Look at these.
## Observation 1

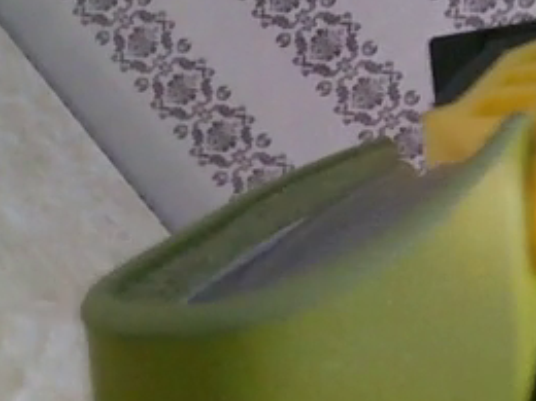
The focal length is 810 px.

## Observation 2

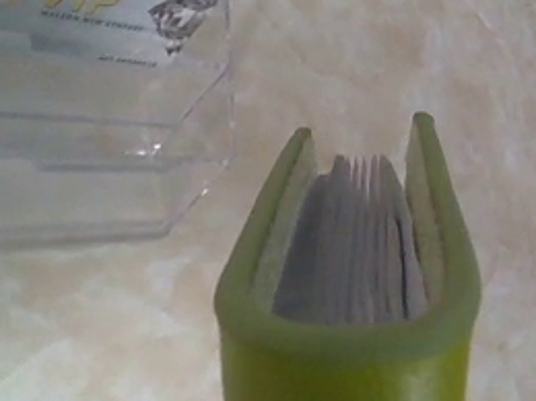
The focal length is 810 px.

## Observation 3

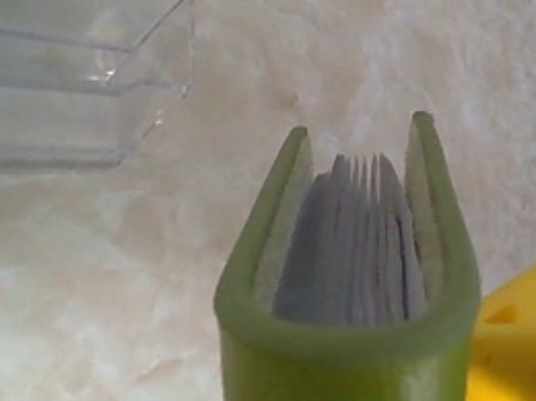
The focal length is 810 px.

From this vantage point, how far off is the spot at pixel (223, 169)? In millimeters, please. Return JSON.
{"answer_mm": 349}
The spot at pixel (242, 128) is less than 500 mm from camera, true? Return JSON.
{"answer": true}
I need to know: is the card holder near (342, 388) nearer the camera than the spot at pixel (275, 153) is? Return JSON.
{"answer": true}
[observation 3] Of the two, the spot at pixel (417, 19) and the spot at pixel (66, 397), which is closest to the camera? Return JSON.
{"answer": "spot at pixel (66, 397)"}
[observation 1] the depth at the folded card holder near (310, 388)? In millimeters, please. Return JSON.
{"answer_mm": 58}
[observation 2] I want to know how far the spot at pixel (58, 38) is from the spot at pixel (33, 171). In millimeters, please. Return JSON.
{"answer_mm": 47}
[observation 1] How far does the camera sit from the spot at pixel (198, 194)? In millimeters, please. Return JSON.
{"answer_mm": 786}
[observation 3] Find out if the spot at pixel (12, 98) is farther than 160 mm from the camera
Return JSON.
{"answer": true}
